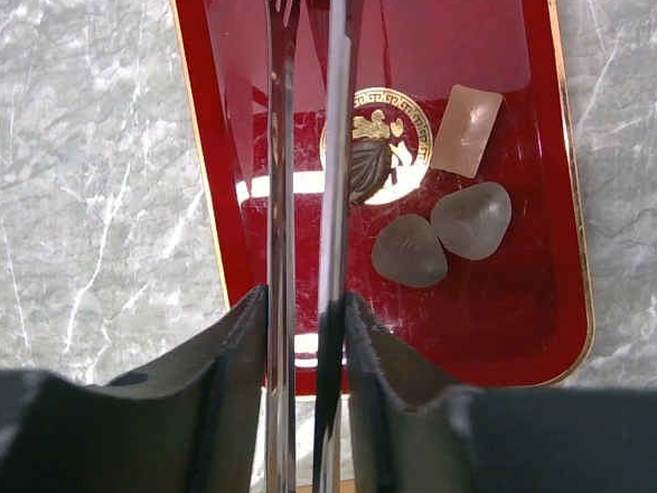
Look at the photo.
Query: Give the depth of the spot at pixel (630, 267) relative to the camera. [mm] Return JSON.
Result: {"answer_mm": 194}
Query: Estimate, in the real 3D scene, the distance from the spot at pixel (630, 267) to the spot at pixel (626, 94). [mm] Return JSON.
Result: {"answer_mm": 75}
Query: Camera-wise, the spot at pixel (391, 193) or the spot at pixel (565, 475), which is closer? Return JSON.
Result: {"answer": "spot at pixel (565, 475)"}
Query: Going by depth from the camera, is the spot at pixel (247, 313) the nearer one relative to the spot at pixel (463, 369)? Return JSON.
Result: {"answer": true}
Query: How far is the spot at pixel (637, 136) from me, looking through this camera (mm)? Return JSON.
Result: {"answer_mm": 187}
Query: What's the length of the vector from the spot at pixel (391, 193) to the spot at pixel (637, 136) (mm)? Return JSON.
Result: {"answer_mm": 108}
